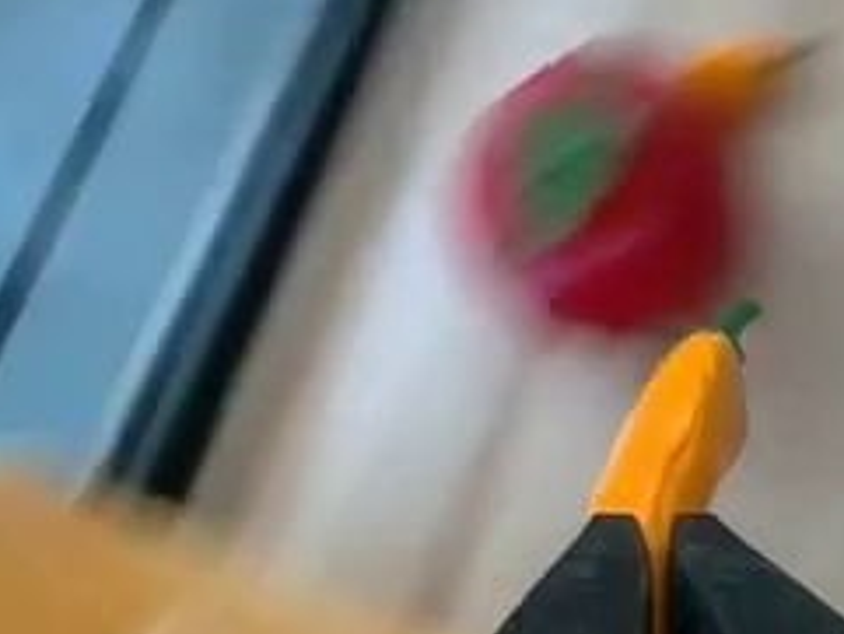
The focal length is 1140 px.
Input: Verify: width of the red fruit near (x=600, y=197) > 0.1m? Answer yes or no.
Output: no
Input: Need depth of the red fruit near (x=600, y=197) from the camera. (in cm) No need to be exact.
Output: Close to 24cm.
